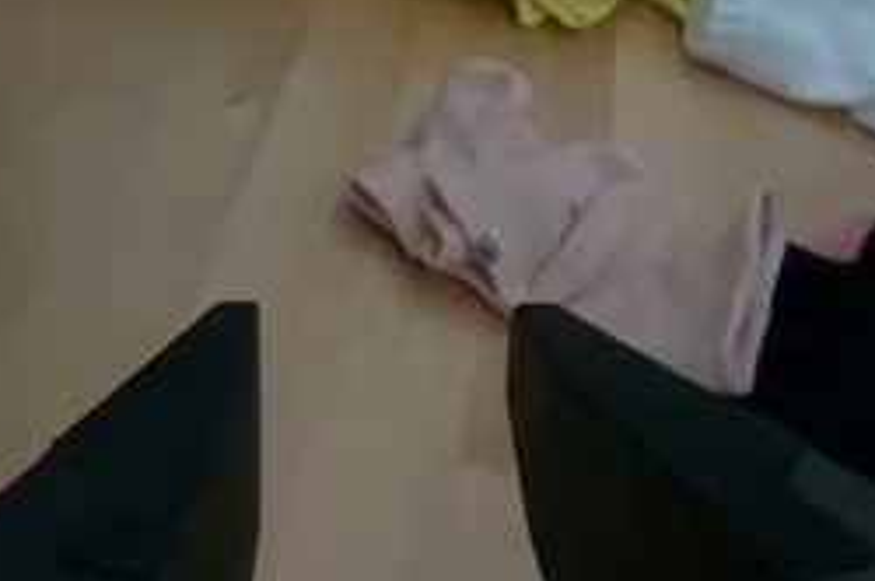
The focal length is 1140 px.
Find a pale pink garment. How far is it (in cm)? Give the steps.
Position in the image: (526, 211)
Opposite edges: (406, 140), (763, 318)
Apparent size = √((763 − 406)² + (318 − 140)²) = 399 px
True size ≈ 13.8 cm
Distance from the camera = focal length × true size / apparent size = 1140 × 13.8 / 399 = 39.4 cm
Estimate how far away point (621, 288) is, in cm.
38.0
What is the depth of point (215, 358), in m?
0.09
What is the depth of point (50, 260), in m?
0.34
